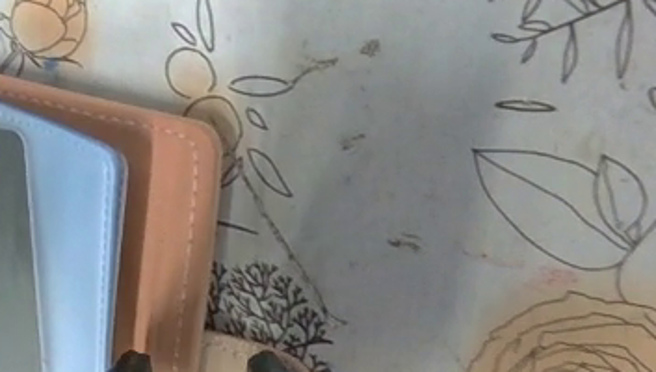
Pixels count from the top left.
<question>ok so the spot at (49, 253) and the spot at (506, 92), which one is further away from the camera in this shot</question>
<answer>The spot at (49, 253)</answer>
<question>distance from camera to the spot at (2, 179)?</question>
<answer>5.8in</answer>
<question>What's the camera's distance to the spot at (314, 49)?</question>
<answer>5.1in</answer>
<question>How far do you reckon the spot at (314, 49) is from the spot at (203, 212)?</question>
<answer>1.4in</answer>
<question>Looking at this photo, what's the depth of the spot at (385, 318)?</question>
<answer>5.5in</answer>
